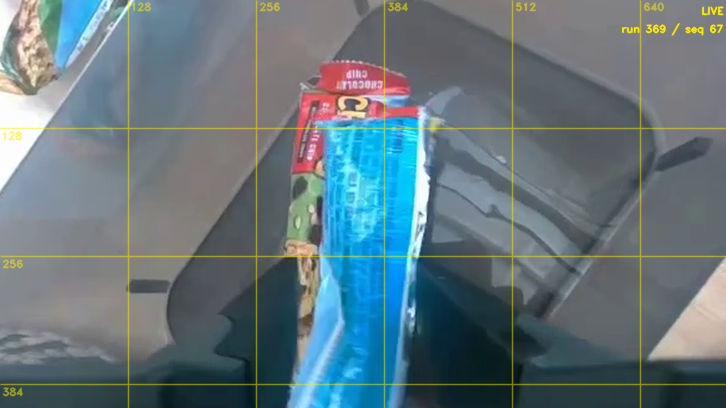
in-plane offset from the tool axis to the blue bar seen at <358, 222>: left by 0.2 cm, then up by 1.6 cm
